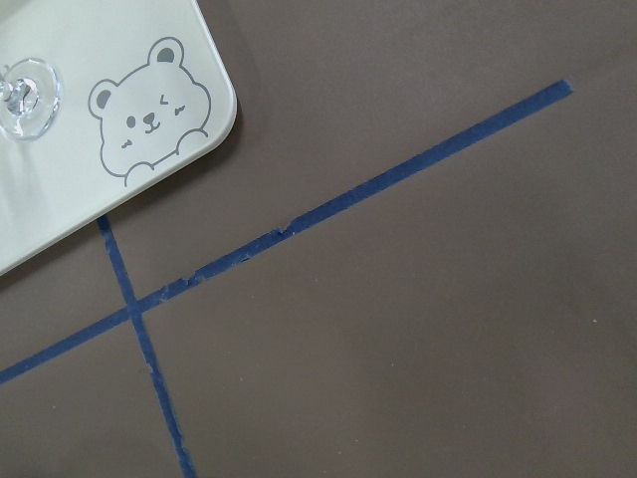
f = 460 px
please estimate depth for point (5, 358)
approx. 37.8 centimetres
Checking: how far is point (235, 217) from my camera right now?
approx. 32.3 centimetres
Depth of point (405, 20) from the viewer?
approx. 29.6 centimetres
